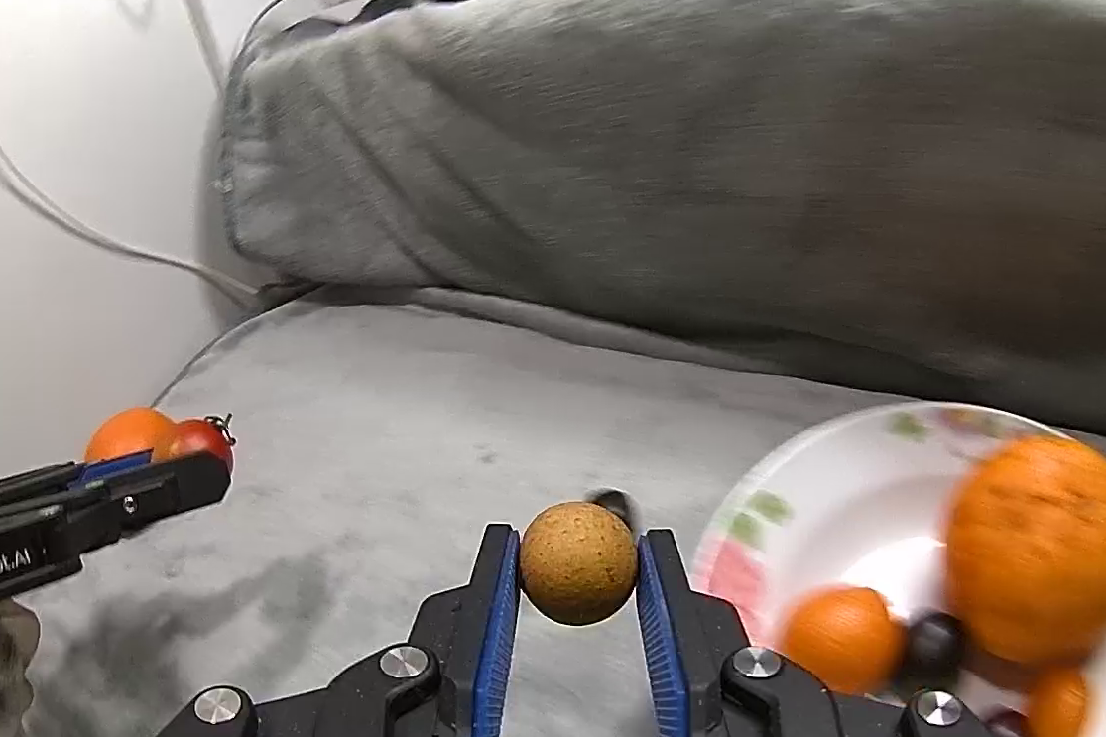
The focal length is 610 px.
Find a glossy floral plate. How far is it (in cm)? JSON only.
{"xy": [850, 501], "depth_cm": 20.4}
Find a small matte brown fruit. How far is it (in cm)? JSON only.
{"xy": [579, 554], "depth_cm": 10.8}
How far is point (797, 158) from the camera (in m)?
0.210
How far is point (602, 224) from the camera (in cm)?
28.5
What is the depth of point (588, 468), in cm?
26.7
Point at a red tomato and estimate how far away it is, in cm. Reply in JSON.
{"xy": [194, 433], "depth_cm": 19.0}
